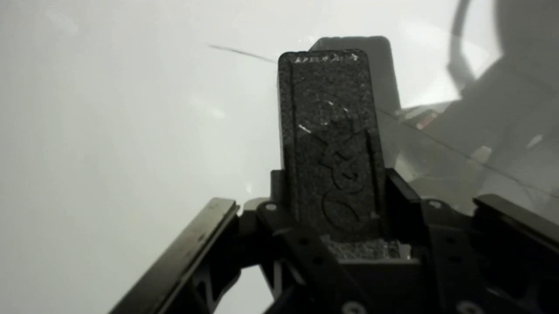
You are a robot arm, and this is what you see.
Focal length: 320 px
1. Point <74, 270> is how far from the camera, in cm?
26.3
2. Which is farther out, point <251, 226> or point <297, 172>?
point <297, 172>
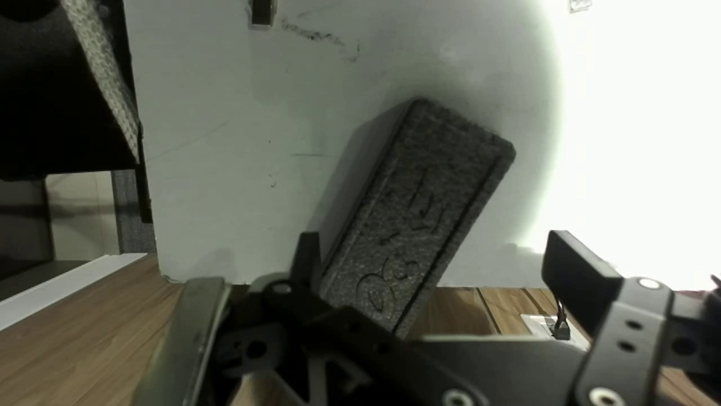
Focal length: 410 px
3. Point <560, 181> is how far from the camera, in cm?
20.1
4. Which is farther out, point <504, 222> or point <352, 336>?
point <504, 222>
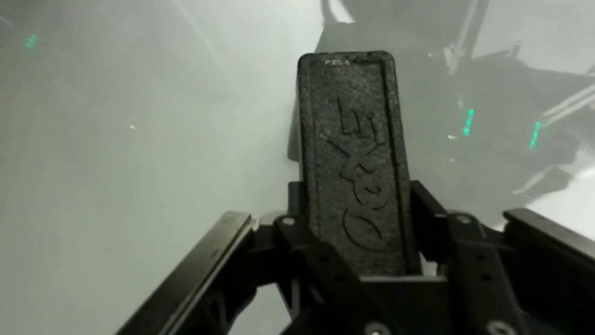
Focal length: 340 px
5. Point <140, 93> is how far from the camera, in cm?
34.9
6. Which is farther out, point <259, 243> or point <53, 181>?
point <53, 181>
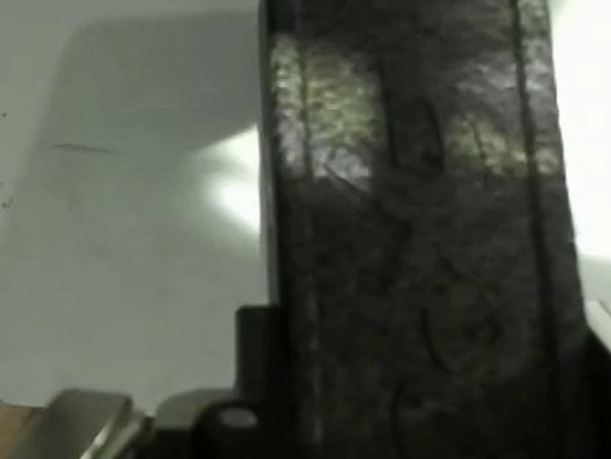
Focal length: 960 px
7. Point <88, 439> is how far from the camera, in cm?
11.2
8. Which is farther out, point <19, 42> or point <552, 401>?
point <19, 42>
